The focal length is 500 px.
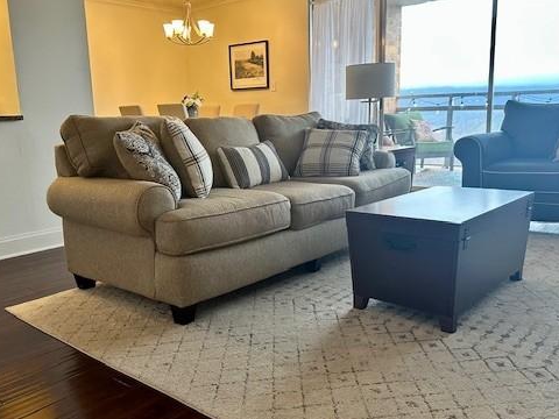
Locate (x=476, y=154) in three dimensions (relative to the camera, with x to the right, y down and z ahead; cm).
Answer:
(155, -43, 401)

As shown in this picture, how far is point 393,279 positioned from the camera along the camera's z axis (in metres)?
2.24

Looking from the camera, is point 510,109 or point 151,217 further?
point 510,109

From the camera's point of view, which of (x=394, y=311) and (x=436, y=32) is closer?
(x=394, y=311)

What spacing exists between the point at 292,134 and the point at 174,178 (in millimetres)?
1491

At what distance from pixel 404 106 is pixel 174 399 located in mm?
4975

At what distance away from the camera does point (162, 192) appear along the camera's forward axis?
224cm

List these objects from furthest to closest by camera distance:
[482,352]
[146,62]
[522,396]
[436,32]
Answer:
[146,62]
[436,32]
[482,352]
[522,396]

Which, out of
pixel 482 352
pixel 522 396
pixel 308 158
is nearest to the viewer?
pixel 522 396

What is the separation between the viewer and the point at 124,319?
2.32m

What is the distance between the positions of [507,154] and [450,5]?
2.15 m

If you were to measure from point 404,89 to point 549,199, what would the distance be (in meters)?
2.62

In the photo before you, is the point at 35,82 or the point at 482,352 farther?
the point at 35,82

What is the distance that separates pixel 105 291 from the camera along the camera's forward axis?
2.72 meters

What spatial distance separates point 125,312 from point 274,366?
36.3 inches

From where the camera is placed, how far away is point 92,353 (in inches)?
78.6

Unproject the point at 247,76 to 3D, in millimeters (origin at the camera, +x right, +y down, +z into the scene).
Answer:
(-441, -1820, 6895)

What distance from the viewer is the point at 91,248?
2592mm

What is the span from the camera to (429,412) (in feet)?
5.05

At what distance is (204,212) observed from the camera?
2.25 meters

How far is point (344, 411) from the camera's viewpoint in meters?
1.55

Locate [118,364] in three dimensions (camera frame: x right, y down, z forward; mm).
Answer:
(-618, 596, 1889)

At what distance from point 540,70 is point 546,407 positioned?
445 cm
